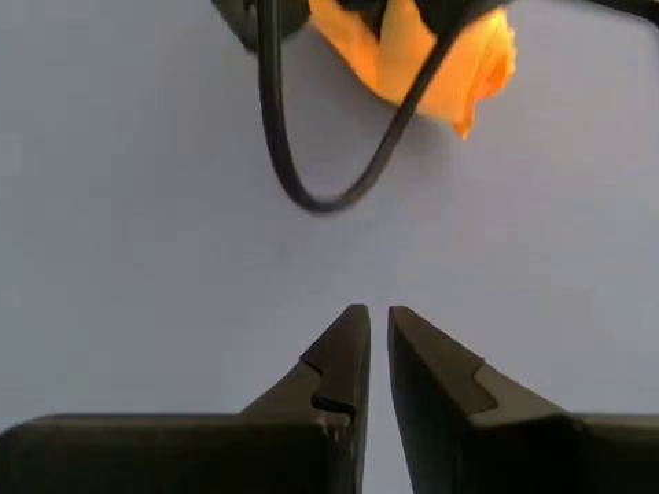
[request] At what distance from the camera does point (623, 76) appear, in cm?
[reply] ~45.4 cm
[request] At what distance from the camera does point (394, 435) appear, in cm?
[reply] ~22.4 cm
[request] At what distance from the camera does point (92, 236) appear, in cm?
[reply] ~22.5 cm
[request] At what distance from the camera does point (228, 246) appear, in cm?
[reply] ~24.3 cm
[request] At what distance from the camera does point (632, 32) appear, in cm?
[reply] ~50.2 cm
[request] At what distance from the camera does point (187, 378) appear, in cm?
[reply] ~20.7 cm
